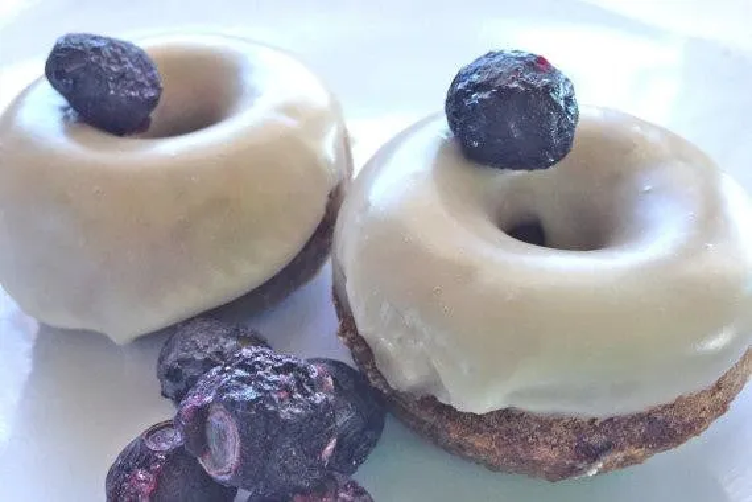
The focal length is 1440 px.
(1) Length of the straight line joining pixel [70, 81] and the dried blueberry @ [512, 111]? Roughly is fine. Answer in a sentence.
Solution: The segment joining pixel [70, 81] and the dried blueberry @ [512, 111] has a length of 6 centimeters.
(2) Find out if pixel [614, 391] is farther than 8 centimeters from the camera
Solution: Yes.
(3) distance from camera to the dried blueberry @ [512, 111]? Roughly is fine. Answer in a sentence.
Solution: In camera coordinates, the dried blueberry @ [512, 111] has a depth of 17 centimeters.
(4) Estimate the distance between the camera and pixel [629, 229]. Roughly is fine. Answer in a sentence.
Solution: The camera depth at pixel [629, 229] is 18 centimeters.
